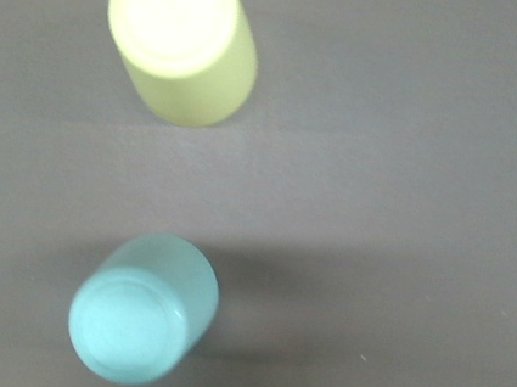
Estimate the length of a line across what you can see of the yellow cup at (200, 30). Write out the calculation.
Real size ≈ 5.8 cm
Opposite edges: (122, 59), (244, 14)
Size in pixels = √((244 - 122)² + (59 - 14)²) = 130 px
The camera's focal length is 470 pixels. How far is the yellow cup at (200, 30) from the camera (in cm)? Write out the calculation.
Depth = focal length · real size / size in pixels = 470 · 5.8 / 130 = 21.0 cm
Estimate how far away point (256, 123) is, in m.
0.285
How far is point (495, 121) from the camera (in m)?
0.279
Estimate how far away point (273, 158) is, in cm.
28.7
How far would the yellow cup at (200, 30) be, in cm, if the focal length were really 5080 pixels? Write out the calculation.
Depth = focal length · real size / size in pixels = 5080 · 5.8 / 130 = 226.6 cm
